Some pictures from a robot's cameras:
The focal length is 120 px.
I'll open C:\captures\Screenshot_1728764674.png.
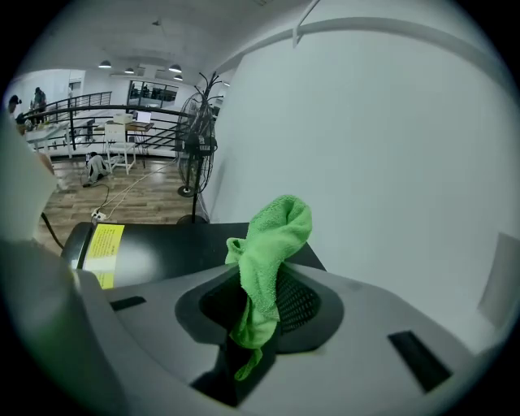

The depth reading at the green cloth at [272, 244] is 0.095 m.
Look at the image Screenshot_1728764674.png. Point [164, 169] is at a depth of 2.007 m.
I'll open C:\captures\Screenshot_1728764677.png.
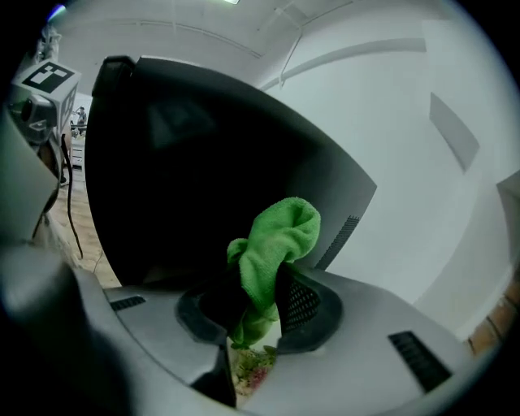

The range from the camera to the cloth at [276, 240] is 0.097 m.
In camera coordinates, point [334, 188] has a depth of 0.143 m.
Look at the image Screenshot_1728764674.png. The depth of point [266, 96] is 0.657 m.
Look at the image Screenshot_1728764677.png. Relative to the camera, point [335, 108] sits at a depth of 0.514 m.
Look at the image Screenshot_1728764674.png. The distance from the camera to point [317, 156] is 0.451 m.
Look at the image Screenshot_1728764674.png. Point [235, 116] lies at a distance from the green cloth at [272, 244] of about 1.259 m.
